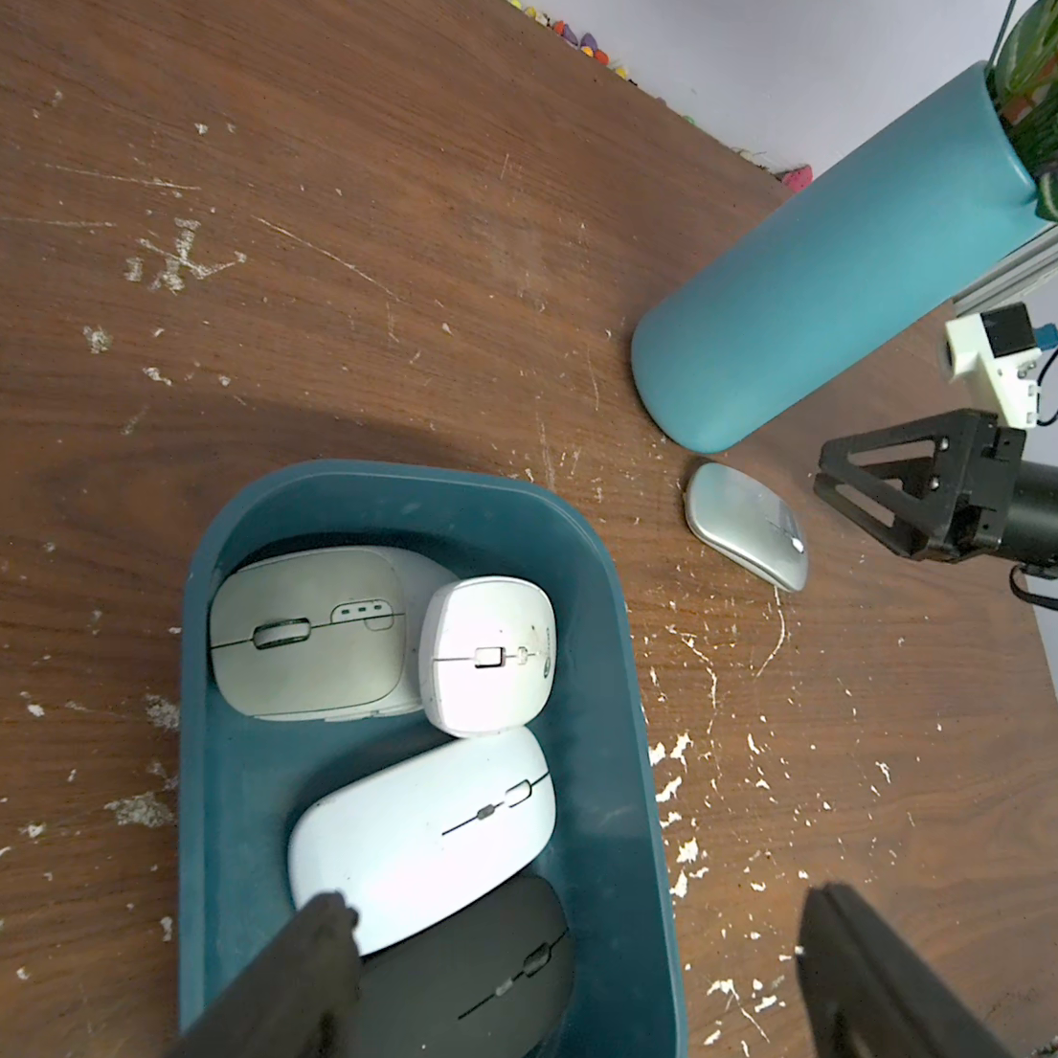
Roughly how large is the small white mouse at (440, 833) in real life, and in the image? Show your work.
Real span: about 10.7 cm
Endpoints: (293, 899), (551, 784)
Span in pixels = sqrt((551 - 293)^2 + (899 - 784)^2) = 282 px
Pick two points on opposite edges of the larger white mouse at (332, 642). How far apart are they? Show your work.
Real span: about 5.9 cm
Endpoints: (332, 548), (332, 720)
Span in pixels = 720 - 548 = 172 px
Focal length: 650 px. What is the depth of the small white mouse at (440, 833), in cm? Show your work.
Depth = focal length * real span / span in pixels = 650 * 10.7 / 282 = 24.7 cm
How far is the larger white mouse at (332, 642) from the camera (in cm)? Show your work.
Depth = focal length * real span / span in pixels = 650 * 5.9 / 172 = 22.3 cm
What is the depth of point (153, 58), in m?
0.288
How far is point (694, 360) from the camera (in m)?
0.367
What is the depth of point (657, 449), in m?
0.408
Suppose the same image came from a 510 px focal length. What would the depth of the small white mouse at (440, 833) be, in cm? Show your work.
Depth = focal length * real span / span in pixels = 510 * 10.7 / 282 = 19.4 cm
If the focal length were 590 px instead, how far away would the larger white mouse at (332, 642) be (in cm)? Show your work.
Depth = focal length * real span / span in pixels = 590 * 5.9 / 172 = 20.2 cm
